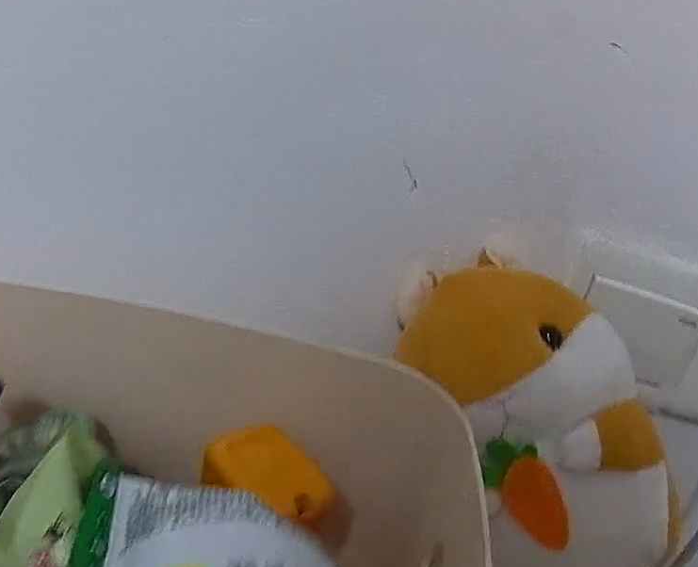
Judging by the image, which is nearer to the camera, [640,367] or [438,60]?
[438,60]

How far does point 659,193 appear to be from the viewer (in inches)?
12.13

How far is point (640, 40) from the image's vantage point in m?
0.276

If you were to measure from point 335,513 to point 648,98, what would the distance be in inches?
9.02

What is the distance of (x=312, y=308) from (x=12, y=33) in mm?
177

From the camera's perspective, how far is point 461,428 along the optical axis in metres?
0.240

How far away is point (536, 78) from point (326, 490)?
0.624ft

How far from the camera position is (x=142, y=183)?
0.288 m

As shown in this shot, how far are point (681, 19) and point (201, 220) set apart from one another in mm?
233

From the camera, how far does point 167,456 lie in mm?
282

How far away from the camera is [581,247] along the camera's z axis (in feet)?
1.027

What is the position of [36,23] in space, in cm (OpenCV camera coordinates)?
(-12.0, -11.4, 25.6)

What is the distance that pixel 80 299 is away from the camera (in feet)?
0.852

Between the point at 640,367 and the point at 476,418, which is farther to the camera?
the point at 640,367

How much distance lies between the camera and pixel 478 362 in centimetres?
25.7

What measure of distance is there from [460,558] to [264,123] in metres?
0.181

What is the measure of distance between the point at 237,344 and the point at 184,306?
54 mm

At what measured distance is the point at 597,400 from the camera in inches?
10.31

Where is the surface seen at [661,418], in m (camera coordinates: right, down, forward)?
(0.181, 0.066, 0.369)

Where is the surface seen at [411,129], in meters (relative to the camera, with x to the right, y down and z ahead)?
(0.027, -0.064, 0.286)
